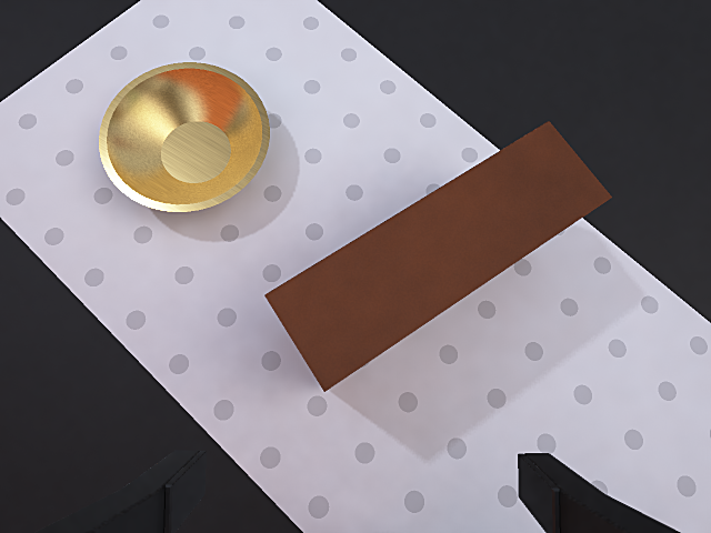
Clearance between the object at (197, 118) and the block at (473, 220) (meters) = 0.07
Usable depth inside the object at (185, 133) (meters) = 0.02
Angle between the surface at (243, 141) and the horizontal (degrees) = 40
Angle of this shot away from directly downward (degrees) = 15
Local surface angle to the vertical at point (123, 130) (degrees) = 45
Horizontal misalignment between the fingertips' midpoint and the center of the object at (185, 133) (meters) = 0.20
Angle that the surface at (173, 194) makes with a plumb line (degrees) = 48
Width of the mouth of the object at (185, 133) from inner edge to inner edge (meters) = 0.09
